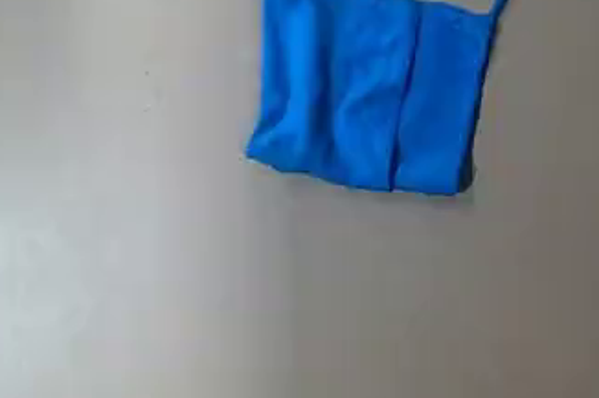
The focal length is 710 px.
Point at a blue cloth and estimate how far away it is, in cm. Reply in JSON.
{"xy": [375, 72], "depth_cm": 54.6}
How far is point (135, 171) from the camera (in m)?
0.57
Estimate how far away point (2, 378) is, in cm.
60.9
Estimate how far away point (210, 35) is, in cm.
55.2
